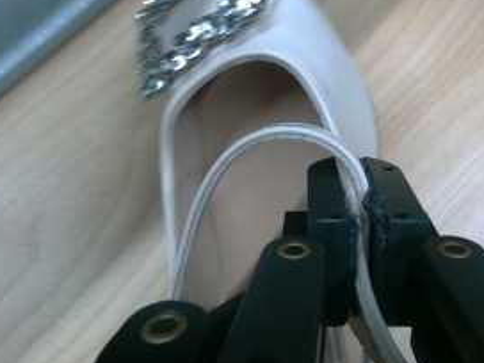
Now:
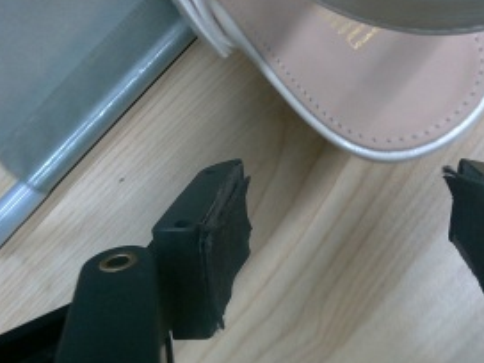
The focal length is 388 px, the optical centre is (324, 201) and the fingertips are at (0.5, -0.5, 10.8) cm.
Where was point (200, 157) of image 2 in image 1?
[42, 183]
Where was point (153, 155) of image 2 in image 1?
out of view
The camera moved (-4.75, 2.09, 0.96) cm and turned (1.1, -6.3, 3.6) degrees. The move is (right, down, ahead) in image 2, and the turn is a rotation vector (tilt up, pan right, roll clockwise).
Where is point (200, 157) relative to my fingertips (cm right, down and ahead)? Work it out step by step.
In image 1: (42, 183)
Lens distortion: small
With the camera's turn undone = (42, 183) rotated by (-1.1, 6.3, -3.6) degrees = (102, 207)
Disparity in x = 102 − 200 = -98 px
Pixels from centre = 102 − 324 = -222 px
Depth = (focal length × move right − pixels from centre × move ahead) ÷ disparity = (388 × (-4.75) − (-222) × 0.96) ÷ (-98) = (-1843 − (-213.12)) ÷ (-98) = -1629.88 ÷ (-98) = 16.6 cm
Right of the camera = (x − centre x) × depth ÷ focal length = (200 − 324) × 16.6 ÷ 388 = -5.3 cm
Down from the camera = (y − centre y) × depth ÷ focal length = (157 − 201) × 16.6 ÷ 388 = -1.9 cm
Offset = (right, down, depth) − fingertips = (-5.3, -1.9, 16.6) − (0.5, -0.5, 10.8) = (-5.8, -1.4, 5.8) cm
Between the fingers? no
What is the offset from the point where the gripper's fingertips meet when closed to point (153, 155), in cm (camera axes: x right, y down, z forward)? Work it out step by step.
In image 1: out of view, so can't triangulate
Depth by eye ≈ 16.3 cm
Right of the camera = (x − centre x) × depth ÷ focal length = (153 − 324) × 16.3 ÷ 388 = -7.2 cm
Down from the camera = (y − centre y) × depth ÷ focal length = (155 − 201) × 16.3 ÷ 388 = -1.9 cm
Offset = (right, down, depth) − fingertips = (-7.2, -1.9, 16.3) − (0.5, -0.5, 10.8) = (-7.7, -1.4, 5.5) cm
Between the fingers? no
